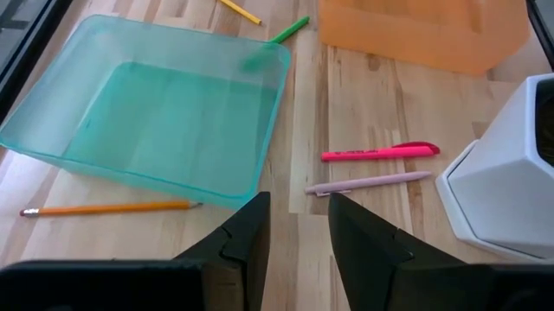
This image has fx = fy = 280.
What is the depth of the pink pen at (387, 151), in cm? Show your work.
True size ≈ 13.5 cm
Edge pixels: (322, 155), (438, 148)
Size in pixels = √((438 − 322)² + (155 − 148)²) = 116 px
Depth = focal length × true size / size in pixels = 280 × 13.5 / 116 = 32.6 cm
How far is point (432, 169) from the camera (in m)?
0.324
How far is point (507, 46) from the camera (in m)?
0.332
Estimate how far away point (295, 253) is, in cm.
28.6
